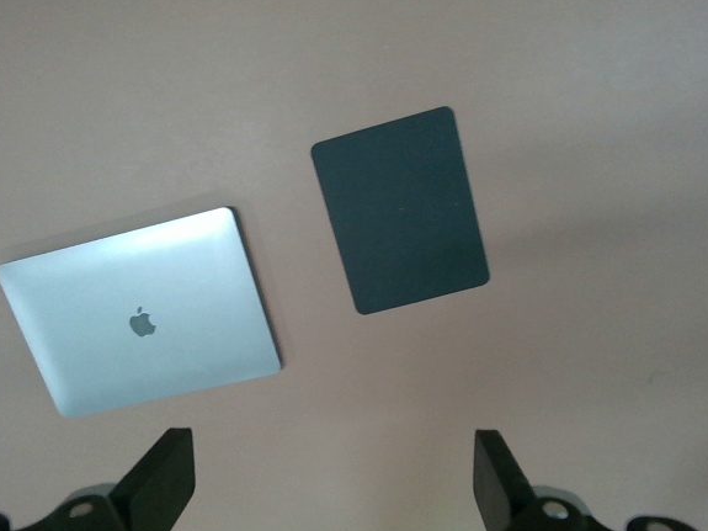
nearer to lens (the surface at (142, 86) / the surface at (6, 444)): surface at (142, 86)
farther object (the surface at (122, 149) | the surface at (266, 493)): surface at (266, 493)
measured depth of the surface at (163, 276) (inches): 22.4
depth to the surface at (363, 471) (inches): 24.8
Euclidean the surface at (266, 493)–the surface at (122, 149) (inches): 18.7
